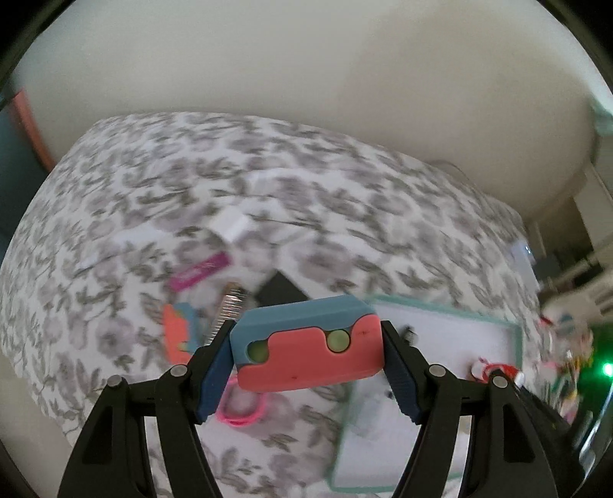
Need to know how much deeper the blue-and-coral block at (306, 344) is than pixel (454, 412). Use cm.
5
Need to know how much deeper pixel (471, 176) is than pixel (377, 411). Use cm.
20
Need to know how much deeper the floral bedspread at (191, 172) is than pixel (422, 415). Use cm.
29
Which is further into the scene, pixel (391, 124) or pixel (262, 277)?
pixel (391, 124)
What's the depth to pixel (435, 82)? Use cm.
29
